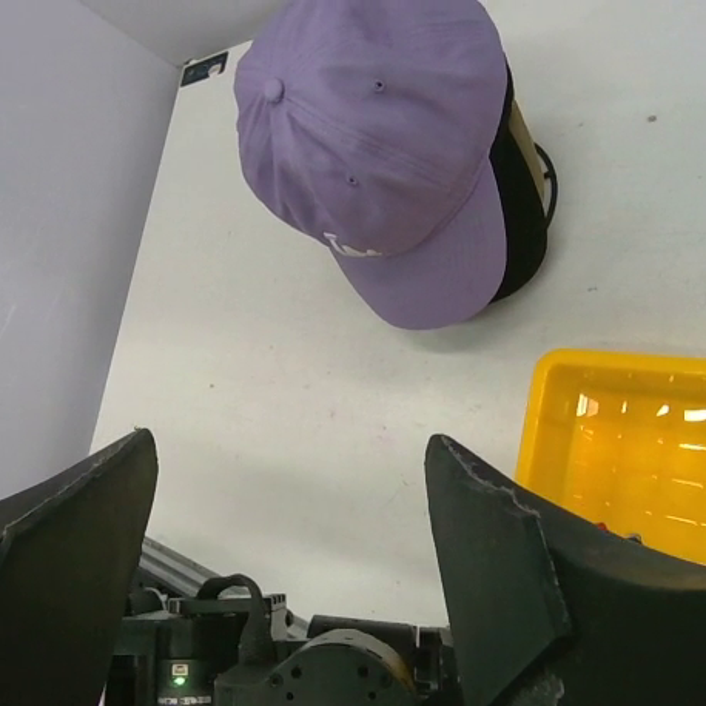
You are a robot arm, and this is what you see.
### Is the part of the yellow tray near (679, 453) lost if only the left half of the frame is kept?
yes

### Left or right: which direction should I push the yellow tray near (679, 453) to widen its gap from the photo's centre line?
right

